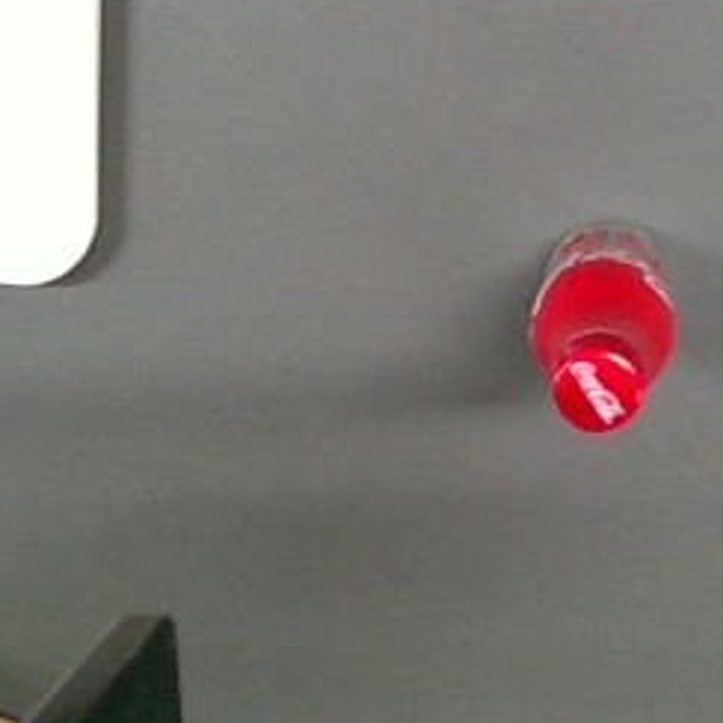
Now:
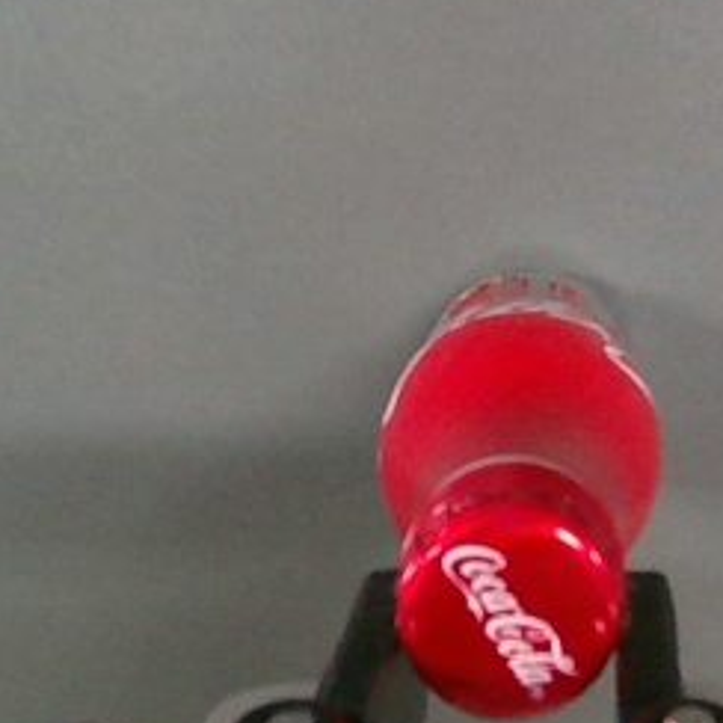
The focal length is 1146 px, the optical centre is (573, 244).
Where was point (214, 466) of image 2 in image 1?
[406, 328]
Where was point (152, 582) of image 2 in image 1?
[368, 401]
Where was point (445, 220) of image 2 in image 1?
[550, 171]
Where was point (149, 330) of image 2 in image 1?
[363, 243]
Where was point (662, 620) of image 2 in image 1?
on the gripper
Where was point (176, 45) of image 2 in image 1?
[377, 63]
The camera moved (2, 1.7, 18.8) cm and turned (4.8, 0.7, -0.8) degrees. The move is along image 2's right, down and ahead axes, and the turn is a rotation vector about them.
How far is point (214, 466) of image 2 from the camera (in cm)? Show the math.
Same point in image 1: (406, 328)
Lens distortion: small
With the camera's turn undone = (406, 328) rotated by (-4.8, -0.7, 0.8) degrees = (388, 423)
Shift in x = 388 - 214 = 174 px
Pixels from centre = 388 - 573 = -185 px
Depth = (focal length · move right - pixels from centre · move ahead) / shift = (1146 · 2 - (-185) · 18.8) / 174 = (2292 - (-3478)) / 174 = 5770 / 174 = 33.2 cm
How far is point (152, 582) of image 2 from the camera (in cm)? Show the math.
Same point in image 1: (368, 401)
Lens distortion: small
With the camera's turn undone = (368, 401) rotated by (-4.8, -0.7, 0.8) degrees = (347, 498)
Shift in x = 347 - 152 = 195 px
Pixels from centre = 347 - 573 = -226 px
Depth = (focal length · move right - pixels from centre · move ahead) / shift = (1146 · 2 - (-226) · 18.8) / 195 = (2292 - (-4248.8)) / 195 = 6540.8 / 195 = 33.5 cm
